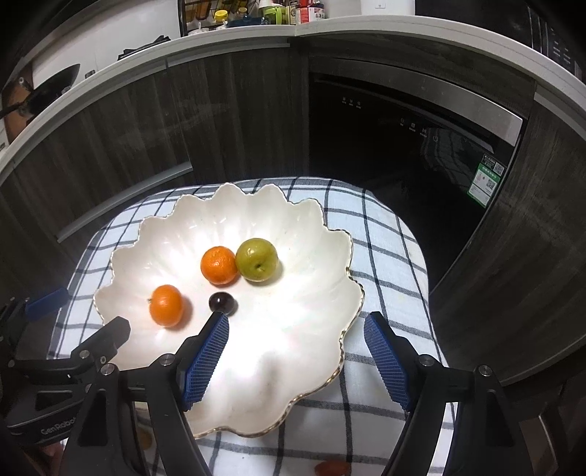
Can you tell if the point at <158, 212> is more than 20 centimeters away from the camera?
Yes.

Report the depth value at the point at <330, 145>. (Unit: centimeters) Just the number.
62.3

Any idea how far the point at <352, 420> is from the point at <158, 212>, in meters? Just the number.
0.431

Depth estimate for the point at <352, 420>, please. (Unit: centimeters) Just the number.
15.7

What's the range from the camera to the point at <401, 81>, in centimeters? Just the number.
30.2

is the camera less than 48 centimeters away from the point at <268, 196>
Yes.

